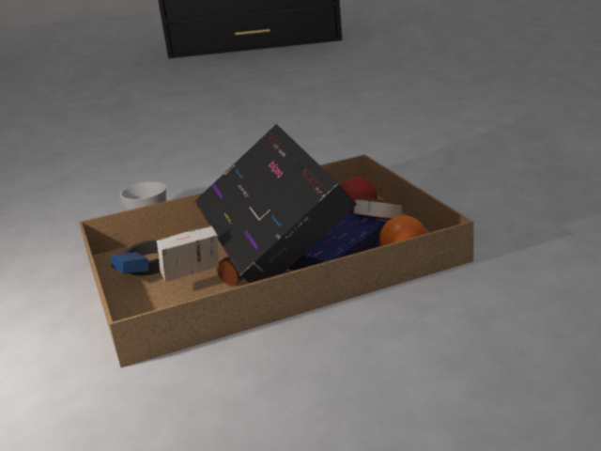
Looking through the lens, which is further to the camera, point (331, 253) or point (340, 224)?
point (340, 224)

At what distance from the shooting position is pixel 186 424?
2.956 feet

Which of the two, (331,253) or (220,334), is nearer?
(220,334)

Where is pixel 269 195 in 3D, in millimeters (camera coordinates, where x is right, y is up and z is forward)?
(-52, 49, 1176)

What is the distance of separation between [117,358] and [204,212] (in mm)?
323

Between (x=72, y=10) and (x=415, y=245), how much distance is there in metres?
3.850

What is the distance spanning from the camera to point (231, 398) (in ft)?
3.077

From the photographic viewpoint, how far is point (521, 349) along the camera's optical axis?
0.974m

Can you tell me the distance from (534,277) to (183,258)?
1.858ft

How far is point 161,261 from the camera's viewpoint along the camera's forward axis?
1150 millimetres

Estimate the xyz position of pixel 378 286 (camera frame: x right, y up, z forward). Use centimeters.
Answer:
(12.7, -9.8, 114.8)

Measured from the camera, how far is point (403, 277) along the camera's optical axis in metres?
1.160

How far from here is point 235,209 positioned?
47.73 inches

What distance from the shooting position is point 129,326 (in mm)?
1005

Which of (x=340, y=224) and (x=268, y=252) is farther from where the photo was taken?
(x=340, y=224)

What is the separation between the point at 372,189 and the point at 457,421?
600 millimetres

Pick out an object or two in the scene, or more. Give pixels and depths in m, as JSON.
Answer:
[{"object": "block", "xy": [130, 262], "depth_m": 1.197}]

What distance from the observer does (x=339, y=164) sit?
1.496 meters
